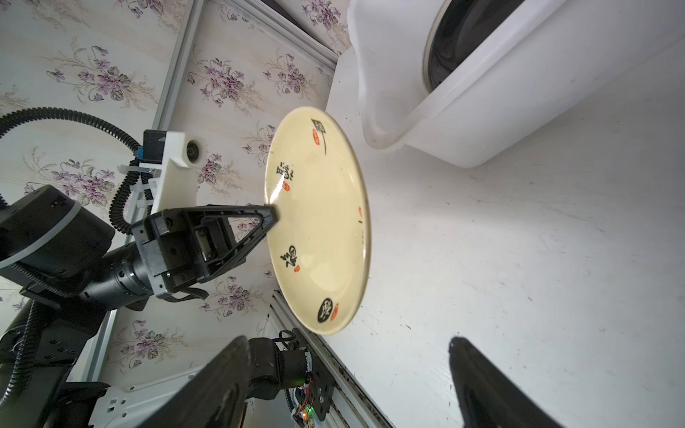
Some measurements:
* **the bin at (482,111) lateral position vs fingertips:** Right: 11.8 cm
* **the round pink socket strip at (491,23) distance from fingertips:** No round pink socket strip visible
